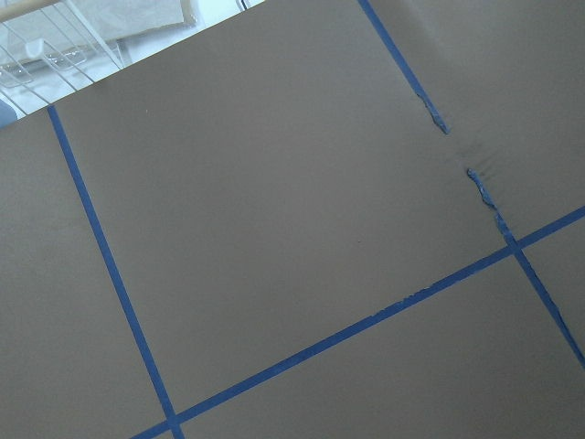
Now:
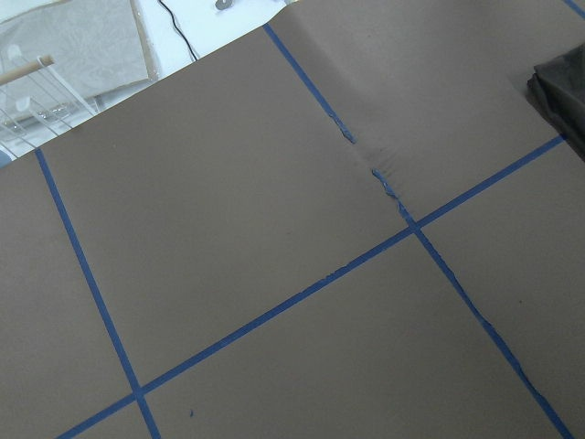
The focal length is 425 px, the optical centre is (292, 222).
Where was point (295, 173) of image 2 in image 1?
[372, 166]
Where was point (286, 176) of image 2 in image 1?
[360, 168]
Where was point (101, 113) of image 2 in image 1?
[131, 67]
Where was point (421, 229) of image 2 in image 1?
[523, 250]
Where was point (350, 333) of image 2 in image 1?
[430, 370]
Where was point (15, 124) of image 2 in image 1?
[20, 68]
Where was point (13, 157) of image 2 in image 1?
[19, 113]
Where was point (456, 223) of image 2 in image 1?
[566, 247]
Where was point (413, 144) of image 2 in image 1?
[520, 143]
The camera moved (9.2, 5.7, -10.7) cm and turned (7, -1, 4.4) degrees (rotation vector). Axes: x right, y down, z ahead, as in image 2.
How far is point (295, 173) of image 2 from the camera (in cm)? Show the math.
Match in image 1: (372, 166)
Lens distortion: small
With the camera's turn undone = (372, 166) rotated by (-7, 1, -4.4) degrees = (376, 212)
Parallax in x = 376 - 295 = 81 px
Pixels from centre = 376 - 292 = 84 px
Depth = (focal length * move right - pixels from centre * move ahead) / parallax = (425 * 9.2 - 84 * (-10.7)) / 81 = (3910 - (-898.8)) / 81 = 4808.8 / 81 = 59.4 cm
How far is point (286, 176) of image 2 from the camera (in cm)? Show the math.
Match in image 1: (360, 168)
Lens distortion: small
With the camera's turn undone = (360, 168) rotated by (-7, 1, -4.4) degrees = (365, 215)
Parallax in x = 365 - 286 = 79 px
Pixels from centre = 365 - 292 = 73 px
Depth = (focal length * move right - pixels from centre * move ahead) / parallax = (425 * 9.2 - 73 * (-10.7)) / 79 = (3910 - (-781.1)) / 79 = 4691.1 / 79 = 59.4 cm
